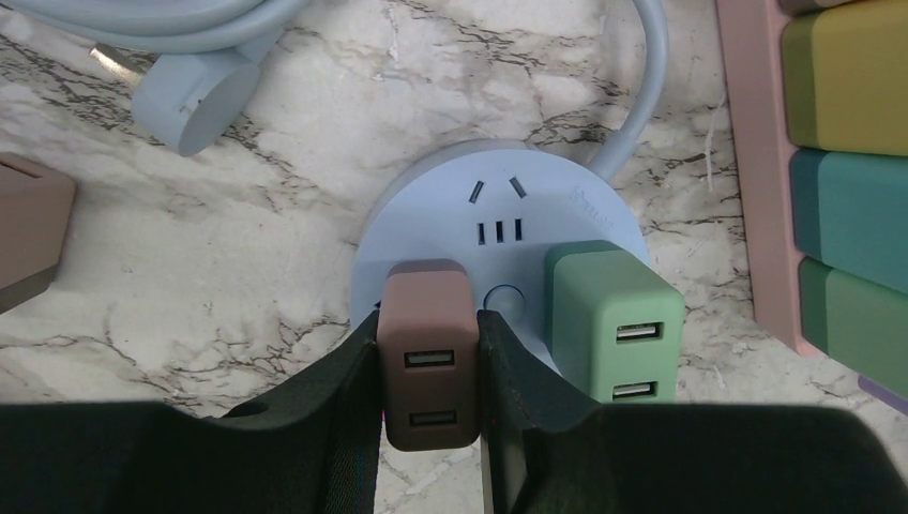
Operator: Estimate how far from the lens the round blue socket hub at (x=493, y=200) is.
Options: 14.5 cm | 7.0 cm | 30.1 cm
Robot: 14.5 cm
Operator: What side-to-side motion aligns the claw with the round blue socket hub at (x=493, y=200)? (in cm)
Robot: 1.8 cm to the right
Operator: In the photo, does the green USB plug at (x=613, y=304) appear to the left of the hand?
Options: Yes | No
Robot: No
